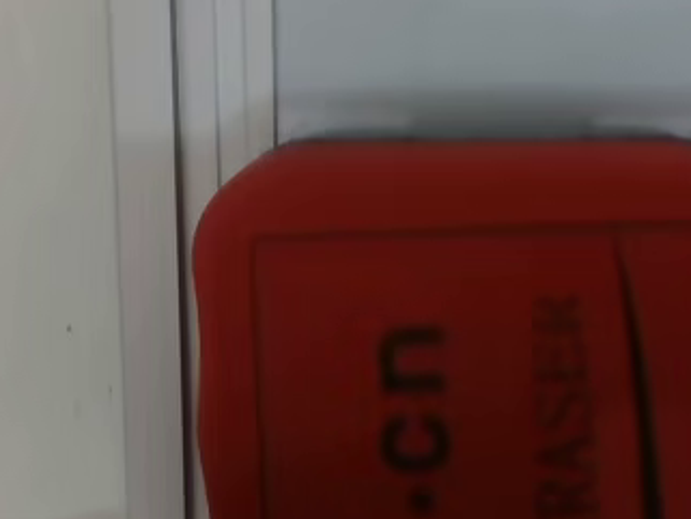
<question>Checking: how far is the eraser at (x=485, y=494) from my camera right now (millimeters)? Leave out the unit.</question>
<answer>120</answer>
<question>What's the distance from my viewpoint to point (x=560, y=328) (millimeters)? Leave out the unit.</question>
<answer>118</answer>
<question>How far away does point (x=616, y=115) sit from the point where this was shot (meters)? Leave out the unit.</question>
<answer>0.133</answer>
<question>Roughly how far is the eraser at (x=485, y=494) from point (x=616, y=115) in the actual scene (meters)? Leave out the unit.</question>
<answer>0.042</answer>
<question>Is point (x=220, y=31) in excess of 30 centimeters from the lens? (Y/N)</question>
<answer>N.</answer>
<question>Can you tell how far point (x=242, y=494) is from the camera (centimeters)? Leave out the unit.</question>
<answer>12.3</answer>
